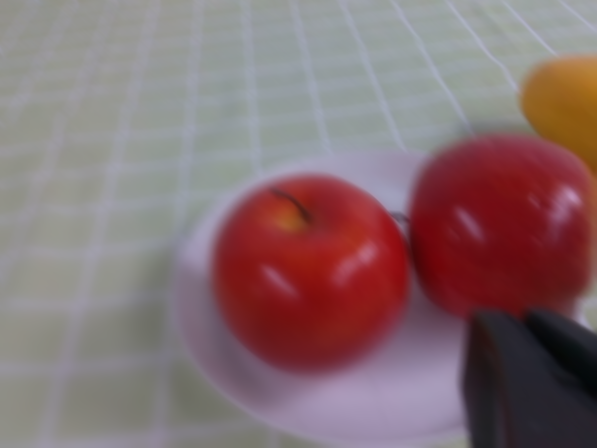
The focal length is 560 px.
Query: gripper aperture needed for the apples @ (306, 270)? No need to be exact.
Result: I'd put it at 3 inches.
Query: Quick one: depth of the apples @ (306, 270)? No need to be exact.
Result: About 8 inches from the camera.
